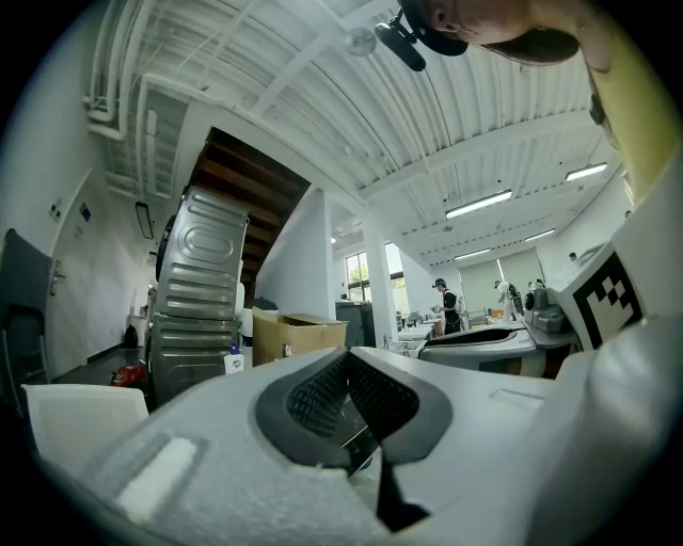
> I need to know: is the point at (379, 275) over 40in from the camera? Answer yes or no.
Yes.
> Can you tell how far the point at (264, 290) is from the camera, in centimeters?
236.8
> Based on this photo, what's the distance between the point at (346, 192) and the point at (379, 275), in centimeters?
117.6
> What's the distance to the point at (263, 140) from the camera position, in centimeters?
112.9
